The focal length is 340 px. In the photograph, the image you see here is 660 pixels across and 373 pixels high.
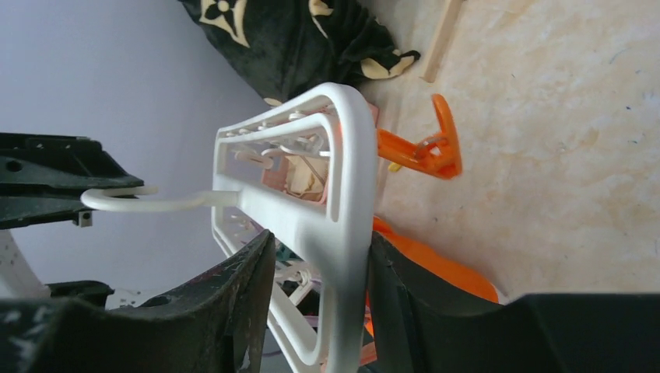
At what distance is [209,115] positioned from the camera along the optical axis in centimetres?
80.7

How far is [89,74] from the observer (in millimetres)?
665

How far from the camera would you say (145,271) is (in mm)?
768

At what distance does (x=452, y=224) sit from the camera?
43.8cm

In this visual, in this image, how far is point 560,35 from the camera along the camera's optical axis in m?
0.378

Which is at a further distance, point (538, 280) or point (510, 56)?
point (510, 56)

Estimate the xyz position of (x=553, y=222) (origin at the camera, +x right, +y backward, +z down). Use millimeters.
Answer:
(228, -340, 34)

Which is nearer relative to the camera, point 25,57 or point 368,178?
point 368,178

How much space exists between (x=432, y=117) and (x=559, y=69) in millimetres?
174

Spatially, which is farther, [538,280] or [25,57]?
[25,57]

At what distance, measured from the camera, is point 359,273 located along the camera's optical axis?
0.420ft

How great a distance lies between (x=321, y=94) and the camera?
0.153 metres

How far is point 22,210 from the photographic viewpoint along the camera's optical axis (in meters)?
0.235

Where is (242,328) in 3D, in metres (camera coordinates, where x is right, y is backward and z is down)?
(-0.022, -0.085, 0.036)

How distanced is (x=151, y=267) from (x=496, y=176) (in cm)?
74.5

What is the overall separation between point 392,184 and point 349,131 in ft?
1.406

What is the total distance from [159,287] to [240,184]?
650 mm

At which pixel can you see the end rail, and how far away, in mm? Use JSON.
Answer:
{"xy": [350, 155], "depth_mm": 127}
